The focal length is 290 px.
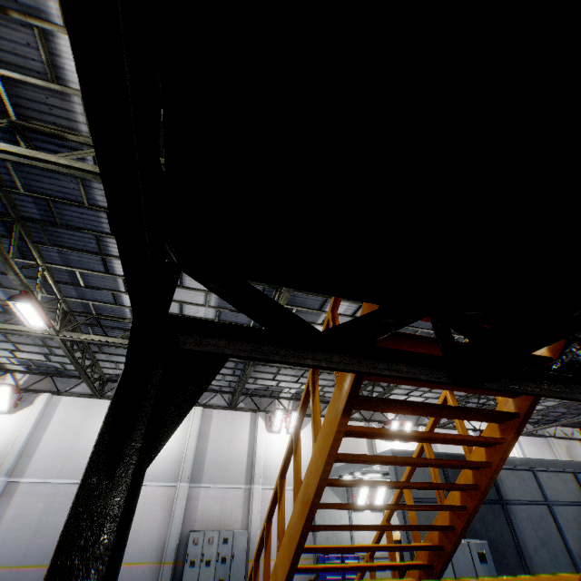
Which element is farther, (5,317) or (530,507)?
(5,317)

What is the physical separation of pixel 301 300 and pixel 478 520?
913cm

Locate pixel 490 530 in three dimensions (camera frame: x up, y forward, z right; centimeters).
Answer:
(-762, 922, 635)

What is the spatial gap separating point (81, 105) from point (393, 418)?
21758 millimetres

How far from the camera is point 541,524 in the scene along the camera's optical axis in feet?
32.2

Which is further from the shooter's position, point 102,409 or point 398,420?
point 398,420

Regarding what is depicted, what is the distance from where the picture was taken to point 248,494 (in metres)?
15.9

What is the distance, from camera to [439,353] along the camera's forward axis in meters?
2.87

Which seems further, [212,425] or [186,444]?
[212,425]

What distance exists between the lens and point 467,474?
369 centimetres

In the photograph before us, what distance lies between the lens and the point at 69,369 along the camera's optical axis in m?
16.2

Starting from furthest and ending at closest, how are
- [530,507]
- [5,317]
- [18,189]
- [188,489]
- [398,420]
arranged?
[398,420] → [188,489] → [5,317] → [530,507] → [18,189]

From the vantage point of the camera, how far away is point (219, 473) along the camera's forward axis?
52.8 ft

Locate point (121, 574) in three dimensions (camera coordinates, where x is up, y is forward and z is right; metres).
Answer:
(-12.56, 12.86, -7.49)

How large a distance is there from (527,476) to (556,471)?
62.2 inches

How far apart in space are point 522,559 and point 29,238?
17.7 metres

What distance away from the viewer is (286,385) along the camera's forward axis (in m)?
18.0

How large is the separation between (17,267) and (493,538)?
16383mm

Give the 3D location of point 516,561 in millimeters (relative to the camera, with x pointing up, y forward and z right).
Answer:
(-8301, 8898, 6910)

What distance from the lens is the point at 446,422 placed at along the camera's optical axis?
20.8 metres

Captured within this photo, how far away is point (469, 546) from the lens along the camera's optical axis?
321 inches

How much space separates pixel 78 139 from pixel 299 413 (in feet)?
23.3

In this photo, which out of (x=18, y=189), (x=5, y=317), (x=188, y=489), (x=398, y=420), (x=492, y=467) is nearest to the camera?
(x=492, y=467)
